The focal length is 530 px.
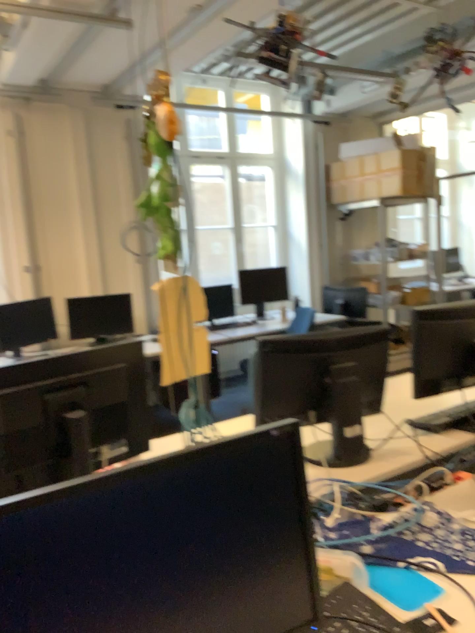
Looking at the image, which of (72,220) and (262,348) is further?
(72,220)

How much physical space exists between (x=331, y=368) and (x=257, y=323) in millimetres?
2901

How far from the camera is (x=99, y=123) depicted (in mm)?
4777

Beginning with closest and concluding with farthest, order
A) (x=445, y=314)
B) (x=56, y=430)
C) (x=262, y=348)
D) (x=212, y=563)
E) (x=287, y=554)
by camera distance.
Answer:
(x=212, y=563), (x=287, y=554), (x=56, y=430), (x=262, y=348), (x=445, y=314)

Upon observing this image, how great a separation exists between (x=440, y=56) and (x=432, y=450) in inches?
58.8

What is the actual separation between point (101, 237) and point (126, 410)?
352 centimetres

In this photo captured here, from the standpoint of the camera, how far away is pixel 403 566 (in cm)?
123

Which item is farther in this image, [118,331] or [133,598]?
[118,331]

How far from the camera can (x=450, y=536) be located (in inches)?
52.0

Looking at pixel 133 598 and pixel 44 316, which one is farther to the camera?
pixel 44 316

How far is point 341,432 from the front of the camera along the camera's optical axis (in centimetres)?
185

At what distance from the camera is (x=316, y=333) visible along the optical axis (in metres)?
1.91

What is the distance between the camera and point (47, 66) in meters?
3.76

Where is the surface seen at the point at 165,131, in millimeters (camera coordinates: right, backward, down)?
(-193, -1417, -488)

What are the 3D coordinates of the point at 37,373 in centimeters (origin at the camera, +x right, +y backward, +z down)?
(-52, -138, 15)

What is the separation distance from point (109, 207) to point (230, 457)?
14.3 feet

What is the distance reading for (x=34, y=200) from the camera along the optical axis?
14.9 feet

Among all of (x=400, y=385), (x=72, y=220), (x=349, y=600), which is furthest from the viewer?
(x=72, y=220)

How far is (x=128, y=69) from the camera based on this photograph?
4.00 meters

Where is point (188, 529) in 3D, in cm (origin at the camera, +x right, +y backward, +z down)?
(-8, -82, 33)

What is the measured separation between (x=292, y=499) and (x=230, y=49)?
3.36 meters

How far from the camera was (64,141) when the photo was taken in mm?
4598

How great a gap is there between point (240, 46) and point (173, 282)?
266 cm
